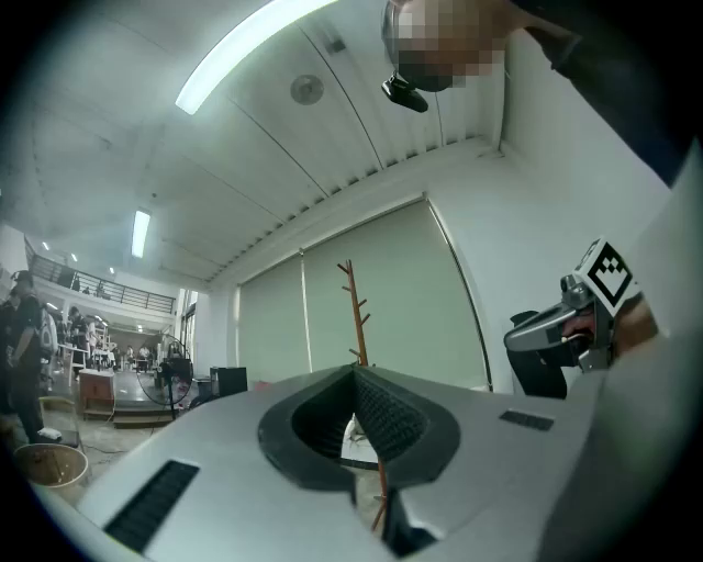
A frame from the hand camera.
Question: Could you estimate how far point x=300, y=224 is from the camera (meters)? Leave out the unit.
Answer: 2.13

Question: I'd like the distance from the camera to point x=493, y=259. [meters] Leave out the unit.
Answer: 1.07

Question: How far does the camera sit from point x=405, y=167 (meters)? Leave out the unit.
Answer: 1.58

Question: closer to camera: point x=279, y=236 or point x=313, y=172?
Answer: point x=313, y=172

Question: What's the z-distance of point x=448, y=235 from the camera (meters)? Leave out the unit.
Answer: 1.48

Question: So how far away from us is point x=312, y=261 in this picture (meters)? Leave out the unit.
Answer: 2.25

